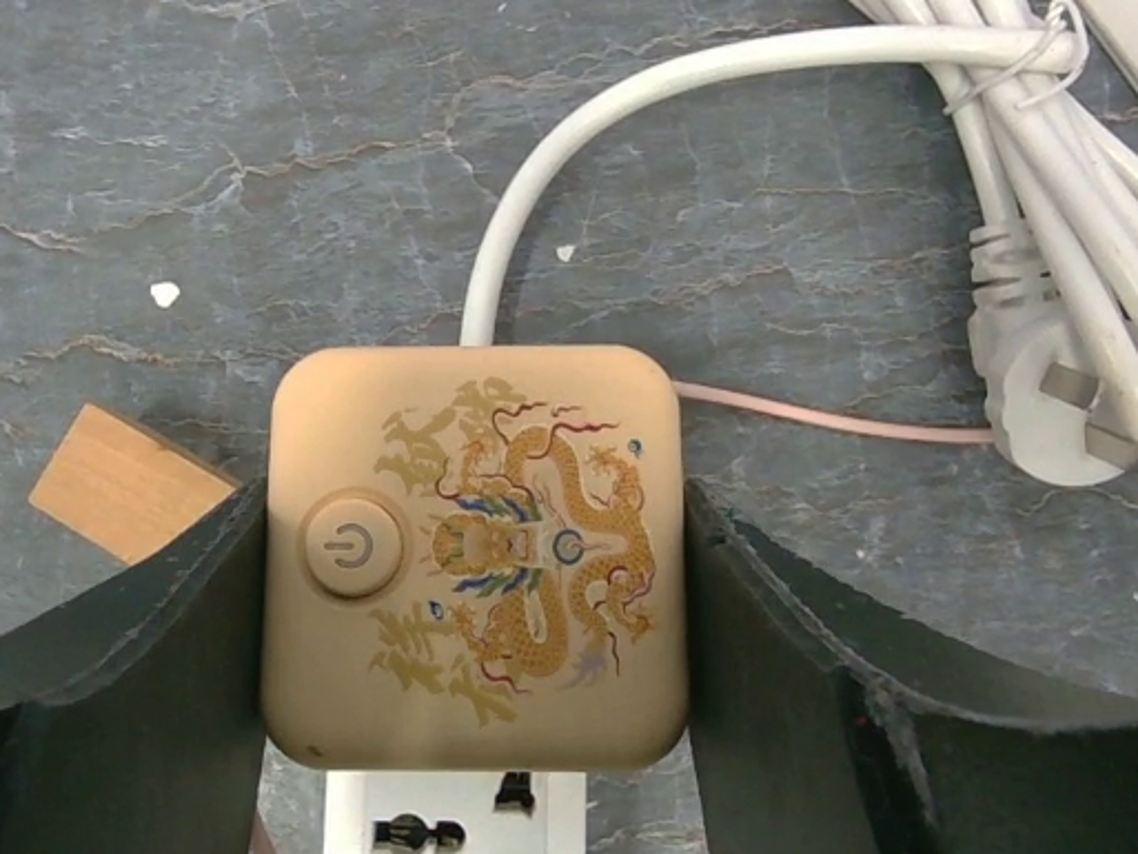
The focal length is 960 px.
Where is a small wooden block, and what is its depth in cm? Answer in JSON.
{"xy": [127, 486], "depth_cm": 20.1}
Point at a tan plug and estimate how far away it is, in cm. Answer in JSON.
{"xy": [475, 575], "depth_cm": 12.2}
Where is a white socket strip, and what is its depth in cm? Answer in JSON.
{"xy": [453, 841], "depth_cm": 17.8}
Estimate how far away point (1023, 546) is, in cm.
20.8
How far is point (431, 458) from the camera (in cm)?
12.6
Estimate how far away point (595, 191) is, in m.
0.230
